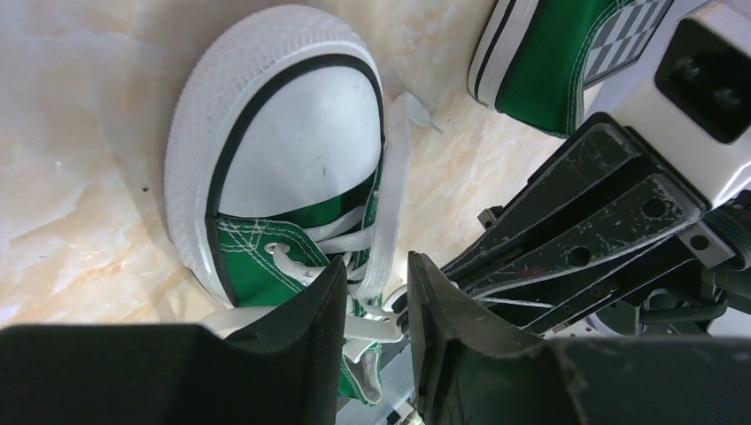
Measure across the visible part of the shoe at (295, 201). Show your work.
Actual size ≈ 8.5 cm
Edges: (166, 191), (399, 209)
Apparent size = √((399 − 166)² + (209 − 191)²) = 234 px
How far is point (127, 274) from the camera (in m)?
0.152
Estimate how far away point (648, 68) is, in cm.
56.1
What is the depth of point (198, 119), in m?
0.112
